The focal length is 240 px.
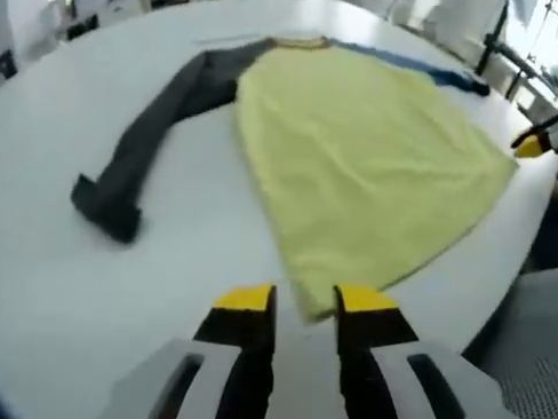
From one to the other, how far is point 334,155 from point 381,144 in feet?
0.189

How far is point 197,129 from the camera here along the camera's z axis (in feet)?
0.734

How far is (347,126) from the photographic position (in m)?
0.236

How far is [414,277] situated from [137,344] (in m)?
0.194

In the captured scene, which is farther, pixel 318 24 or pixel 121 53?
pixel 318 24

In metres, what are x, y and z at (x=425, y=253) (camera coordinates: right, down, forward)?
(0.112, 0.037, 0.162)

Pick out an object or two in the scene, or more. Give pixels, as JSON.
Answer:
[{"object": "white table", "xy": [42, 291]}]

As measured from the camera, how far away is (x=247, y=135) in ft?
0.722

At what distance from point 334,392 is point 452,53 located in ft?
16.806

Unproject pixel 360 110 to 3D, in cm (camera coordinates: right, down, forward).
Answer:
(9.5, -11.5, 25.6)

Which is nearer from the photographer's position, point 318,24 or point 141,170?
point 141,170

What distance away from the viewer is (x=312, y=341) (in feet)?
0.427

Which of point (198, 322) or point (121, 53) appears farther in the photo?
point (121, 53)

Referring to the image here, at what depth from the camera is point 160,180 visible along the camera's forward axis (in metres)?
0.188

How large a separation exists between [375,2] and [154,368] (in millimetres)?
2870

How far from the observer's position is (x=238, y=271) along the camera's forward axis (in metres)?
0.153

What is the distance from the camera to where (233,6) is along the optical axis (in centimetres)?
58.0

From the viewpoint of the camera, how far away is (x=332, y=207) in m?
0.182
